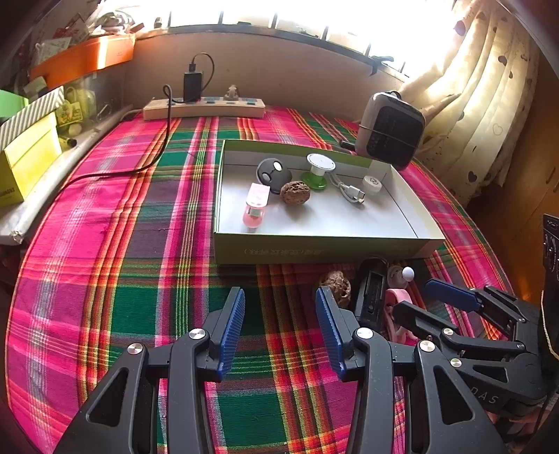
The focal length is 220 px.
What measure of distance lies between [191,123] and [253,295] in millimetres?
342

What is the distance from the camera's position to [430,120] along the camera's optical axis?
17.62 inches

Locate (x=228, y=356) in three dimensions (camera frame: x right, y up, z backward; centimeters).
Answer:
(-2.0, -4.7, -7.5)

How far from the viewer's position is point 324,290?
4.39 inches

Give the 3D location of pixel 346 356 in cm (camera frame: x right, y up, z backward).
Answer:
(2.5, -4.5, -7.0)

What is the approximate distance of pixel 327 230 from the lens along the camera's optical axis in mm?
208

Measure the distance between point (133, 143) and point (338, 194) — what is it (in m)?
0.32

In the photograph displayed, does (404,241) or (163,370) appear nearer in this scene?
(163,370)

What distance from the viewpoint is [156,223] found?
0.17m

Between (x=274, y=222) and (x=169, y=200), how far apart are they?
0.11 meters

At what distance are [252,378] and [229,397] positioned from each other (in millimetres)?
20

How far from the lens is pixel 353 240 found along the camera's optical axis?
0.16 metres

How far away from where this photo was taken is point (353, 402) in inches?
4.31

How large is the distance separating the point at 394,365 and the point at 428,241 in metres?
0.17

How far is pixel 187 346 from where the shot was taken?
0.07 m

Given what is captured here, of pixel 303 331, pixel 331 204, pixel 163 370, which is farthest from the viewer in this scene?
pixel 331 204

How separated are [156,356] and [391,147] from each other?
1.327 feet

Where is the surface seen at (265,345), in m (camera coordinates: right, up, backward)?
(-0.009, -0.071, -0.129)

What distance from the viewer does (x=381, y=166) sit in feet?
0.92

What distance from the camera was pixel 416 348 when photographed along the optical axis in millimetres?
64

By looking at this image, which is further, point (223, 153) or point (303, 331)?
point (223, 153)

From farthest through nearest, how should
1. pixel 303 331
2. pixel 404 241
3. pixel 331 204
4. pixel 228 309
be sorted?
pixel 331 204 > pixel 404 241 > pixel 303 331 > pixel 228 309

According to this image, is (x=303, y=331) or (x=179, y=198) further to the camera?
(x=179, y=198)
